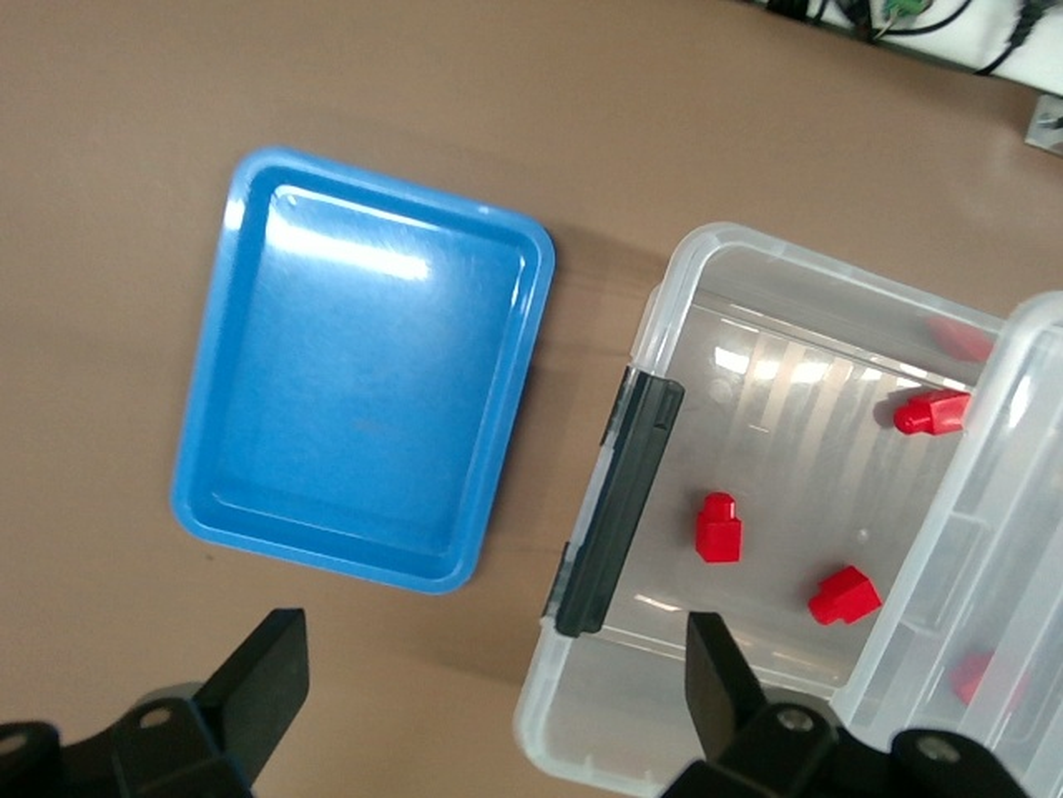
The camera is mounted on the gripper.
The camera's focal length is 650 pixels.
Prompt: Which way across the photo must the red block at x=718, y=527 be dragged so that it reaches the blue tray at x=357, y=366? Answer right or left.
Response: left

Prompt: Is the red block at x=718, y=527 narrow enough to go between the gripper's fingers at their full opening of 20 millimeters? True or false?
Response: False

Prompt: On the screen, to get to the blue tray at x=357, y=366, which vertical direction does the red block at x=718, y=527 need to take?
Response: up

